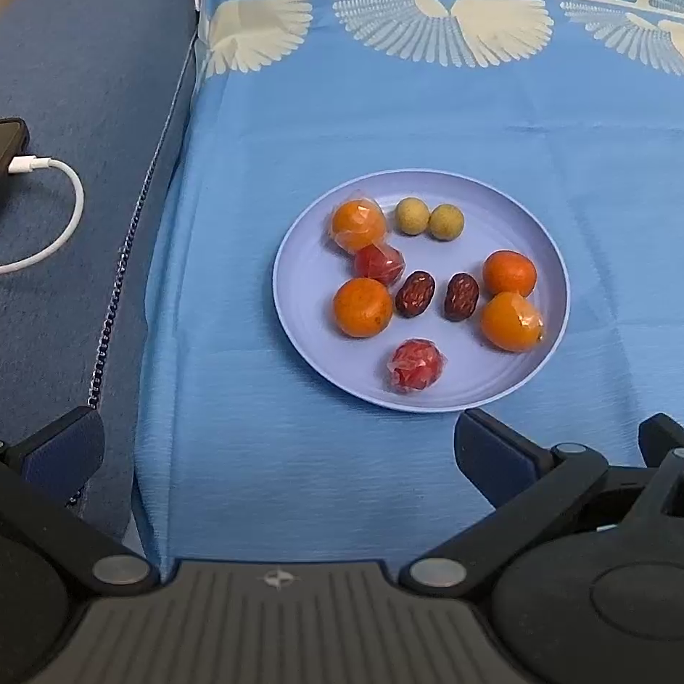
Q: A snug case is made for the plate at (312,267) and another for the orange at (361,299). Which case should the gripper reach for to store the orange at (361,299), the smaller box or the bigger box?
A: the smaller box
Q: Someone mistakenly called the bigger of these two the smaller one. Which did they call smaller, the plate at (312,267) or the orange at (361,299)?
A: the plate
